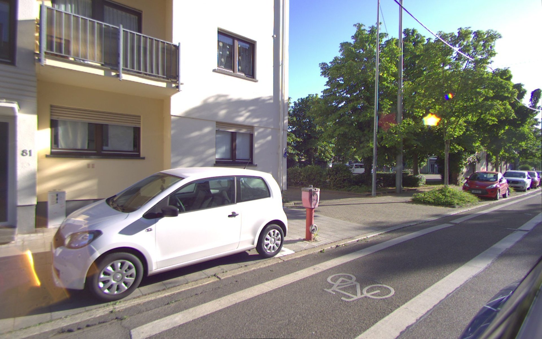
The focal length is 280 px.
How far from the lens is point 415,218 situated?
872 cm

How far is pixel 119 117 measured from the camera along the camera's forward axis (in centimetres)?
734

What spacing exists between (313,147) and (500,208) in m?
29.1

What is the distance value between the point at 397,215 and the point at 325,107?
8.10 metres

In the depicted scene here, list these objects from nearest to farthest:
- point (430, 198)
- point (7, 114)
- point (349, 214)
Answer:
point (7, 114) < point (349, 214) < point (430, 198)

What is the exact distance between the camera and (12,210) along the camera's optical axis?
5.71 metres

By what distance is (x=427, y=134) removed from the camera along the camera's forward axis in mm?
21802

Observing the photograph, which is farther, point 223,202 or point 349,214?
point 349,214

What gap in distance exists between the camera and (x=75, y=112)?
22.1ft

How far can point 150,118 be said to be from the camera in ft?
25.4

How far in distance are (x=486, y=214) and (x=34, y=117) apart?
42.8 feet

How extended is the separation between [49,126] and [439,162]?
92.6ft

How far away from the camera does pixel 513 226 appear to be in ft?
24.7

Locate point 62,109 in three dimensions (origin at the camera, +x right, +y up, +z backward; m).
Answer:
(-4.80, 1.28, -6.57)

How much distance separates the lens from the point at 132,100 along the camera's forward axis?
24.5 ft

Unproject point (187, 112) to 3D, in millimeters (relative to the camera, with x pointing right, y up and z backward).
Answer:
(-2242, 1449, -7850)

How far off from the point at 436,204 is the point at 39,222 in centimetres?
1324

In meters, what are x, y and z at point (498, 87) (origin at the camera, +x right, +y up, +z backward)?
(10.02, 3.28, -12.18)

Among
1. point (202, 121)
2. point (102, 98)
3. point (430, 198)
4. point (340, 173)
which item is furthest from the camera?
point (340, 173)

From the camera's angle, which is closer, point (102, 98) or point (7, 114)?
point (7, 114)

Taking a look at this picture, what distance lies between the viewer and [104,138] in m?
7.32

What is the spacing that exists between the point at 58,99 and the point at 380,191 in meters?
13.7

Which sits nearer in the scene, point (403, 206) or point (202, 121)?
point (202, 121)
